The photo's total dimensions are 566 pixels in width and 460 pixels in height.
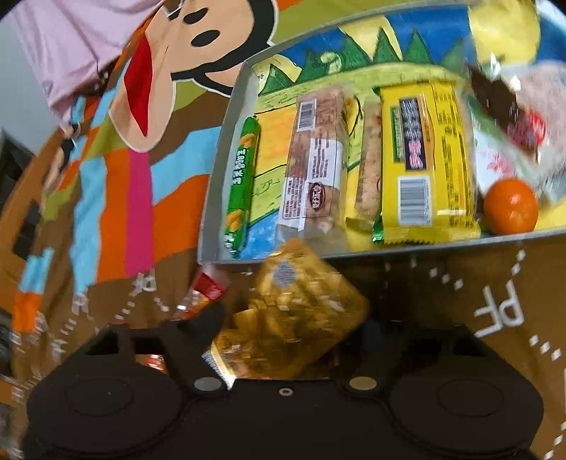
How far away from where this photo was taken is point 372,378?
0.058m

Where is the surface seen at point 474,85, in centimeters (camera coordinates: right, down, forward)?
(14.0, -11.8, 13.2)

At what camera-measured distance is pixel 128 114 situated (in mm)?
311

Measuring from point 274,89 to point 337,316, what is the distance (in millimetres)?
265

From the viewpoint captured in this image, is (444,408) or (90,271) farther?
(90,271)

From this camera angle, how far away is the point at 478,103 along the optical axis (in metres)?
0.133

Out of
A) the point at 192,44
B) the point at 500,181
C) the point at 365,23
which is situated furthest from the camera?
the point at 192,44

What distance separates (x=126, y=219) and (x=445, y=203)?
31.4cm

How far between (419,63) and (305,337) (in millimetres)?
252

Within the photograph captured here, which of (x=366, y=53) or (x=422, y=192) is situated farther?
(x=366, y=53)

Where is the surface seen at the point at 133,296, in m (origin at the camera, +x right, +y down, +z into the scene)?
(-0.151, 0.052, 0.227)

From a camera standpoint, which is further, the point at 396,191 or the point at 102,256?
the point at 102,256

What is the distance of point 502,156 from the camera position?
118mm

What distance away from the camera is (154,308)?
0.708 ft

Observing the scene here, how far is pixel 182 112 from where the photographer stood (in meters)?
0.294

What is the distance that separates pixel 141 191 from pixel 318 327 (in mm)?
277

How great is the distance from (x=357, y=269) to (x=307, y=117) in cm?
11.6

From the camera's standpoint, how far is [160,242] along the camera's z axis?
0.248 meters

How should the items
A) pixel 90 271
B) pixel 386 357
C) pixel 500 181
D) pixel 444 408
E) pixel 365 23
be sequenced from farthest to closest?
pixel 90 271 > pixel 365 23 > pixel 500 181 > pixel 386 357 > pixel 444 408

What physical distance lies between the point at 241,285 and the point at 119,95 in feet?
1.151

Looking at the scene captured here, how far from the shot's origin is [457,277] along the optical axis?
12.6 cm

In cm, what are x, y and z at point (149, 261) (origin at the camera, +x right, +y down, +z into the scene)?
(-13.8, 1.7, 24.3)

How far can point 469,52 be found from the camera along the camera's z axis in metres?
0.156
